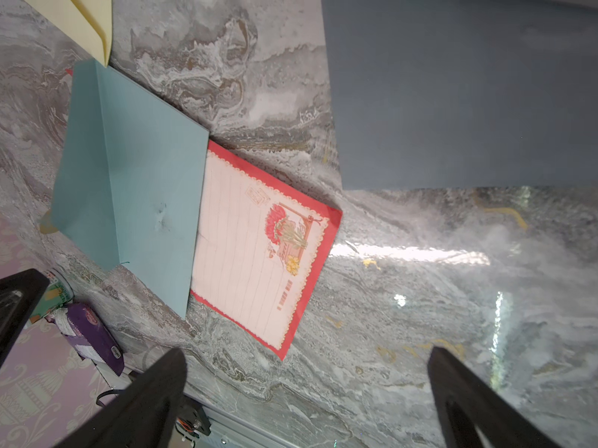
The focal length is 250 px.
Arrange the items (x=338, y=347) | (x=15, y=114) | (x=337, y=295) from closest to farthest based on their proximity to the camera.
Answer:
(x=337, y=295) → (x=338, y=347) → (x=15, y=114)

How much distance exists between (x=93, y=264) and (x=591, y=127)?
1.628 ft

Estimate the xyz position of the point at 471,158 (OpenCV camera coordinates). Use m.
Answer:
(0.079, -0.028, 0.112)

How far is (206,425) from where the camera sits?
42.5cm

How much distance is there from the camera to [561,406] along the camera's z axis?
0.14m

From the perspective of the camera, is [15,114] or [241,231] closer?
[241,231]

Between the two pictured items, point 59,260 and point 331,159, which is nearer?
point 331,159

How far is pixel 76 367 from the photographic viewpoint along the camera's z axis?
614mm

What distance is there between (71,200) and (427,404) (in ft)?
1.13

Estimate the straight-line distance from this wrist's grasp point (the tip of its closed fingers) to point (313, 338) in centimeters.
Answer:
12.8

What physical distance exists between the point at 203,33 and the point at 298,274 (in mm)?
157

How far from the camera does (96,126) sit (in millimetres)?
222

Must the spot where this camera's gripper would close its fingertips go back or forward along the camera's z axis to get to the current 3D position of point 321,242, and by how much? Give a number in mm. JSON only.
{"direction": "forward", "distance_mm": 74}

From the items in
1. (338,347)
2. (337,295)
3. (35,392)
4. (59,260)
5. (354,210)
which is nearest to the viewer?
(354,210)

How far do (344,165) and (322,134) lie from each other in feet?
0.07

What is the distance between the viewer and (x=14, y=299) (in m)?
0.17

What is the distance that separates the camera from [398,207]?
0.449ft

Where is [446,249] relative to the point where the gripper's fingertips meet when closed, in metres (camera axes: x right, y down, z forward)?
(0.078, -0.036, 0.039)

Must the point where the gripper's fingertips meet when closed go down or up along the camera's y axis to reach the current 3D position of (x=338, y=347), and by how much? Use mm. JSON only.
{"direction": "down", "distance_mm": 45}

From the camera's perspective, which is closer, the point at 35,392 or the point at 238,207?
the point at 238,207

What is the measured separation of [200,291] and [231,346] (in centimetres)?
7.2

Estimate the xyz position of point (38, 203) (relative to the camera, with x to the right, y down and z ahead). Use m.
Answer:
(-0.369, -0.027, 0.366)

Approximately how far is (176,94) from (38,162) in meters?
0.27

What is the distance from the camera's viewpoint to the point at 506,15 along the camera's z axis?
0.292ft

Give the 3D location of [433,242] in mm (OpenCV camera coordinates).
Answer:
(74, 10, 136)

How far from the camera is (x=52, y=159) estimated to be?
293 mm

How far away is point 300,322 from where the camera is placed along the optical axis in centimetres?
21.6
